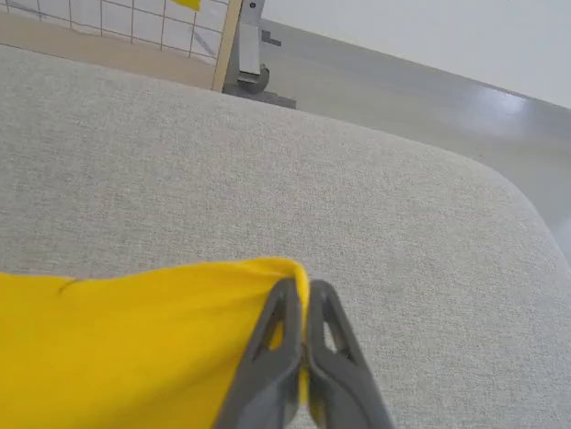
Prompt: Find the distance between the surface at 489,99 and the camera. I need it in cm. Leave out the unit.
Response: 115.8

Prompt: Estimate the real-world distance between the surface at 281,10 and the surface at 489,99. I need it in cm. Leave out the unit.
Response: 58.7

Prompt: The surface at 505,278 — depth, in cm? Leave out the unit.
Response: 31.6

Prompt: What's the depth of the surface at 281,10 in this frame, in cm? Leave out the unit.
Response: 91.2

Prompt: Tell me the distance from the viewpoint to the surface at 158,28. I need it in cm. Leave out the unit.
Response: 75.4

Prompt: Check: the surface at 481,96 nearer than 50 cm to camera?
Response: no

